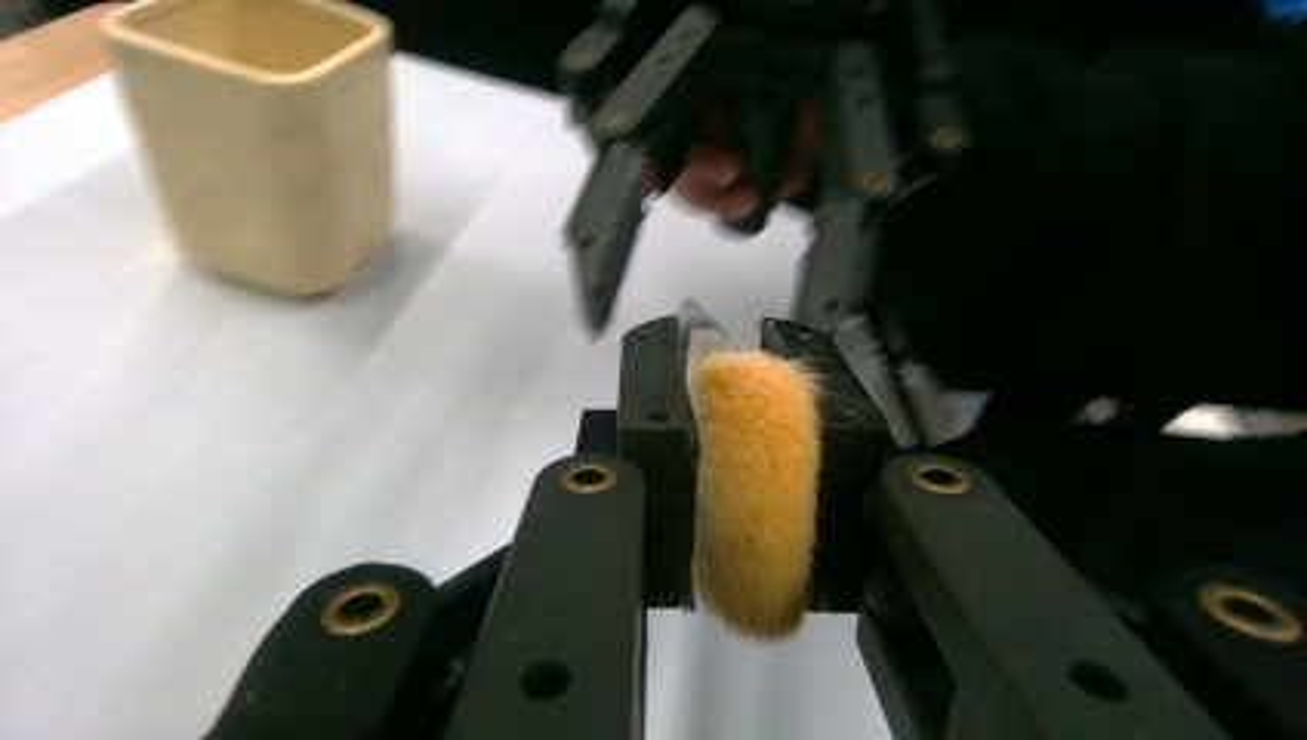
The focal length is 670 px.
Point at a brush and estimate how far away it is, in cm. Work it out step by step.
Location: (750, 390)
Edge pixels: (749, 353), (763, 639)
Size in the image = sqrt((763 - 749)^2 + (639 - 353)^2) = 286 px
Actual size ≈ 3.5 cm
Depth = focal length * actual size / size in the image = 670 * 3.5 / 286 = 8.2 cm
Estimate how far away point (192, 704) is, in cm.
19.9
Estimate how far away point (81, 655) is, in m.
0.202
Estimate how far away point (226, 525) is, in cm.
23.9
